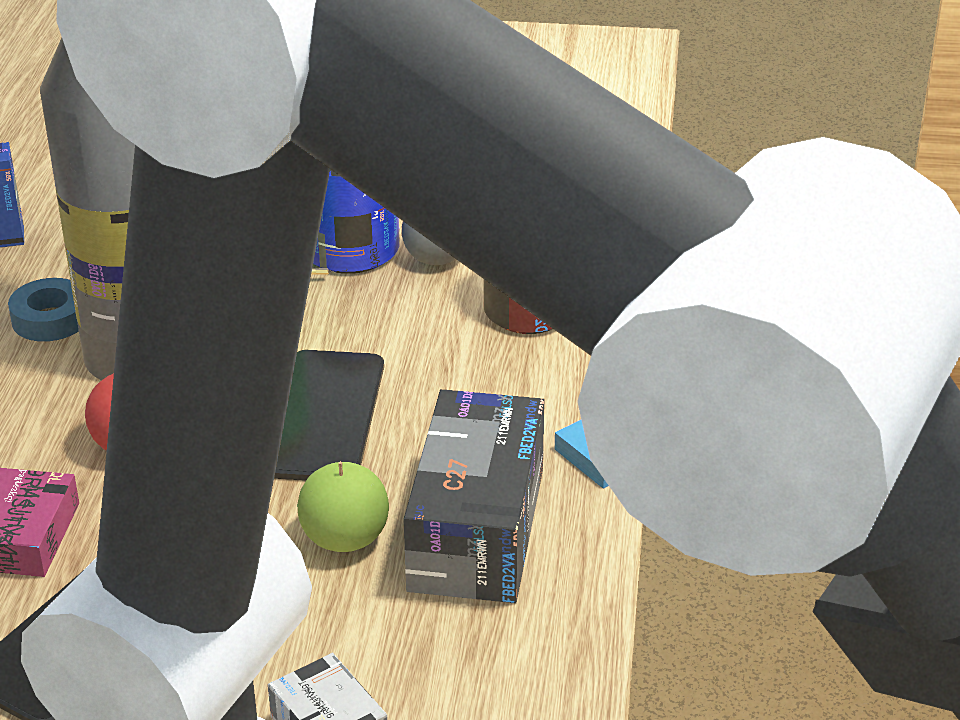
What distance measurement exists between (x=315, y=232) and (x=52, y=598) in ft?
1.735

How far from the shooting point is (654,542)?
93.57 inches

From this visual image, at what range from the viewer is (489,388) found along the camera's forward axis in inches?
55.65

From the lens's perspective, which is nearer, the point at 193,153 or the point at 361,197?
the point at 193,153

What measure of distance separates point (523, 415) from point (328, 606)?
18.6 centimetres

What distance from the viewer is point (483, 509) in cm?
120.3

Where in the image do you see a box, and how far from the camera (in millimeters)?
(475,496), 1214 millimeters

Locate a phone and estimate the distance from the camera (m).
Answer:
(328, 411), 1.379 m

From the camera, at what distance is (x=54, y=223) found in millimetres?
1602

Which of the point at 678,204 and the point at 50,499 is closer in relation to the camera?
the point at 678,204

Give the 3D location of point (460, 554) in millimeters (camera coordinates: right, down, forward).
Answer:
(-13, 125, 1209)

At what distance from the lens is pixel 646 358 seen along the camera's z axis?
591mm

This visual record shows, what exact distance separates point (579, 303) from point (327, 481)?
24.98 inches

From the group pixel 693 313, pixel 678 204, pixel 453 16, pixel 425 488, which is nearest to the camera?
pixel 693 313

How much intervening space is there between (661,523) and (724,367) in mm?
73

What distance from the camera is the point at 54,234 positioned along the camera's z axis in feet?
5.211

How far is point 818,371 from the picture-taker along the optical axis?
56.3 centimetres

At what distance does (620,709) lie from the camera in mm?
1153

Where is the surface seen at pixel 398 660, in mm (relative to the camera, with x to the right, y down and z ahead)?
(-52, 190, 1187)
